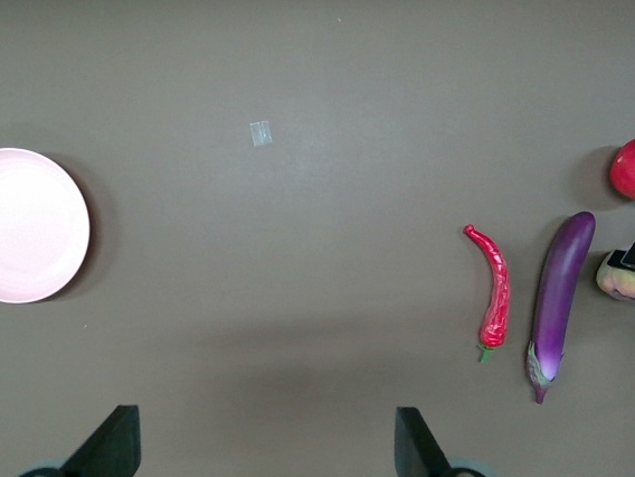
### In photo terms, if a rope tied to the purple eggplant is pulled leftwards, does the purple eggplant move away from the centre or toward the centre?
toward the centre

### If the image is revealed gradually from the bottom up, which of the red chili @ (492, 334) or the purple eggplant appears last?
the purple eggplant

